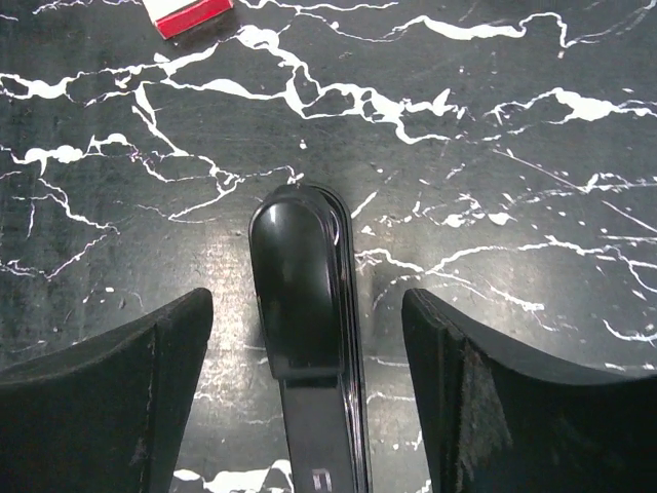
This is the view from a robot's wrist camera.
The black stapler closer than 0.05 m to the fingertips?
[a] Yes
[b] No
a
